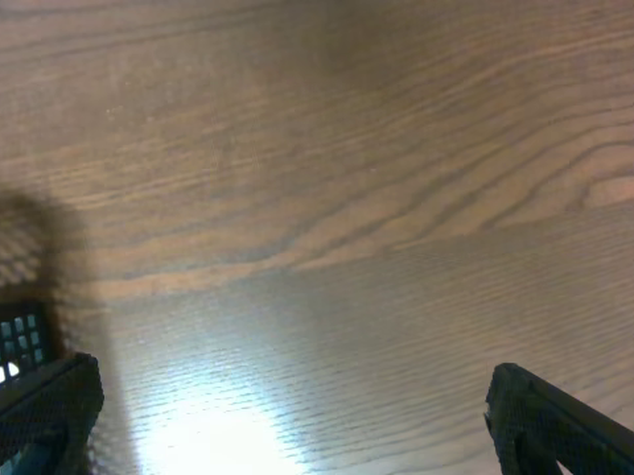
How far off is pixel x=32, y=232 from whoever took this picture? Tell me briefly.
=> Around 31.0 cm.
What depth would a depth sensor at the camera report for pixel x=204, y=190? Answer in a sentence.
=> It's roughly 31.6 cm from the lens.
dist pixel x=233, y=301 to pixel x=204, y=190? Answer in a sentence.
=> The distance is about 8.6 cm.
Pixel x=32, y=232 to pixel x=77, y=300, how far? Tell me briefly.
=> About 6.2 cm, straight-line.
